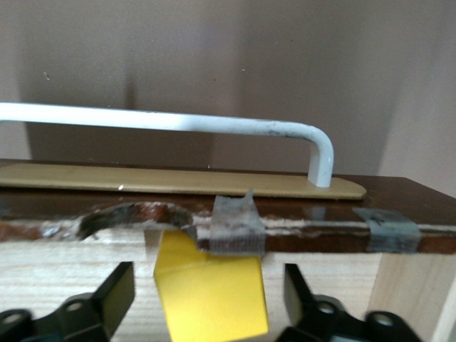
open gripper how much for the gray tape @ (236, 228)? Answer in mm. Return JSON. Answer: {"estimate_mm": 19}
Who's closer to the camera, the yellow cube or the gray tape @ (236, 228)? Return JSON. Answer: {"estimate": "gray tape"}
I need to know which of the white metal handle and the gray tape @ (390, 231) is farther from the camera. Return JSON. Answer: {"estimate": "white metal handle"}
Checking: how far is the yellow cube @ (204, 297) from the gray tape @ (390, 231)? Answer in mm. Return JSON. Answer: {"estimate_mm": 92}
